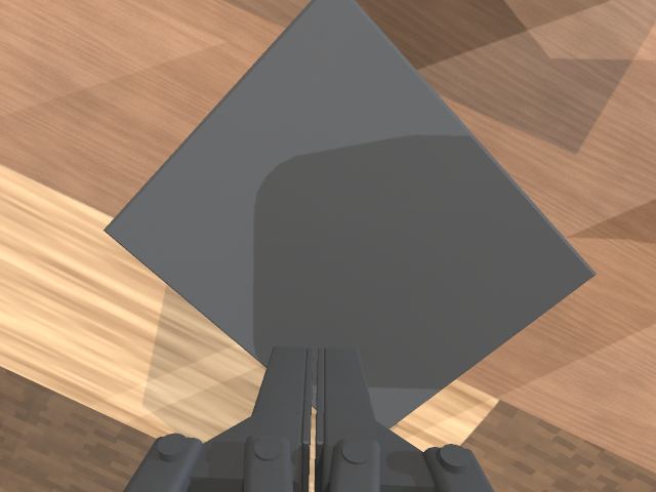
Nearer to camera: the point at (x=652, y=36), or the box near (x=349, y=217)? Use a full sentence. The point at (x=652, y=36) and the box near (x=349, y=217) differ in depth, and the closer of them is the box near (x=349, y=217).
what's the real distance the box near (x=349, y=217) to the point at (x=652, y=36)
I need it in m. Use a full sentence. The distance of the box near (x=349, y=217) from the point at (x=652, y=36) is about 0.163 m.
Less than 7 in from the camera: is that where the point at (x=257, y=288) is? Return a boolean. True
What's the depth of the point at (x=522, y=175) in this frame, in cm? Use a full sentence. The camera is separated from the point at (x=522, y=175) by 22.8 cm.
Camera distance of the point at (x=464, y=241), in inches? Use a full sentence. The point at (x=464, y=241) appears at a camera distance of 5.2 in.
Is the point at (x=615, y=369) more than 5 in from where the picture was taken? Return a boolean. True
